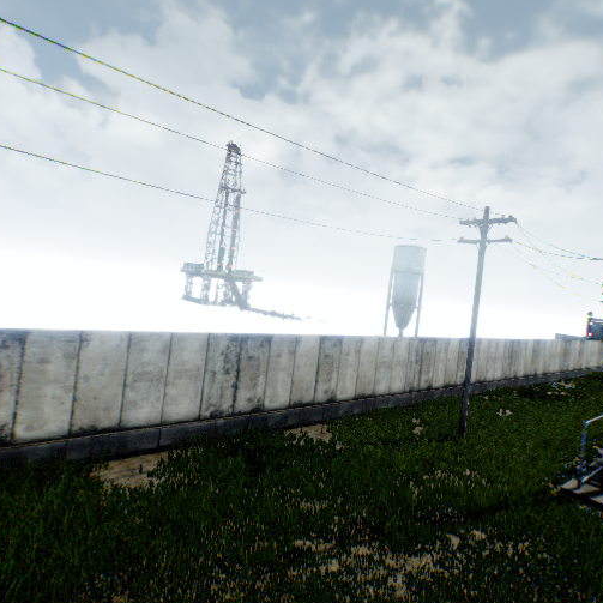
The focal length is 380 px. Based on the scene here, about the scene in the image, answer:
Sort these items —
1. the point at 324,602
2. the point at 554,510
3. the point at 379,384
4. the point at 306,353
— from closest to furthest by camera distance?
the point at 324,602
the point at 554,510
the point at 306,353
the point at 379,384

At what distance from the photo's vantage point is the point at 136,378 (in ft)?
39.8

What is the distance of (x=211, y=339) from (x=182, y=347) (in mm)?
976

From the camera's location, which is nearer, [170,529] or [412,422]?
[170,529]

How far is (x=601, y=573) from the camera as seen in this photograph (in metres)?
7.84

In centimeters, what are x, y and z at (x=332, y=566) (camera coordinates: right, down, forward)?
(69, 554, 819)

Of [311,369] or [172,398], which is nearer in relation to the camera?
[172,398]

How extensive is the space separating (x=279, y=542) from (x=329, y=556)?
1.10 meters

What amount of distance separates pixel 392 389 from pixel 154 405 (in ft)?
37.9

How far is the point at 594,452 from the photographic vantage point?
15758mm

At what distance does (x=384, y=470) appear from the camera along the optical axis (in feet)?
39.3

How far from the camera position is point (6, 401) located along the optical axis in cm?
1039

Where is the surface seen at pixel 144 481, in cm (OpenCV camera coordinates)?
(-419, 489, 1097)

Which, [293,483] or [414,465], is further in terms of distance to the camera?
[414,465]

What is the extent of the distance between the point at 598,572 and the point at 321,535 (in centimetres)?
604

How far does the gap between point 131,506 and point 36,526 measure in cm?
174

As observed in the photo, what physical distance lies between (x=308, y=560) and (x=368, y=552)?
1.41 metres

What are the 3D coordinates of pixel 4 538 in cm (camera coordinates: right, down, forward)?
(-545, 440, 777)

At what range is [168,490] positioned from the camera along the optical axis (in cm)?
1000

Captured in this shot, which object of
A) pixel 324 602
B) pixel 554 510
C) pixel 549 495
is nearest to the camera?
pixel 324 602

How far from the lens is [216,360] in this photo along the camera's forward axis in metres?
13.6

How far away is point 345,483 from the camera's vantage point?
11120mm

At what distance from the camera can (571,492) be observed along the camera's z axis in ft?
39.4
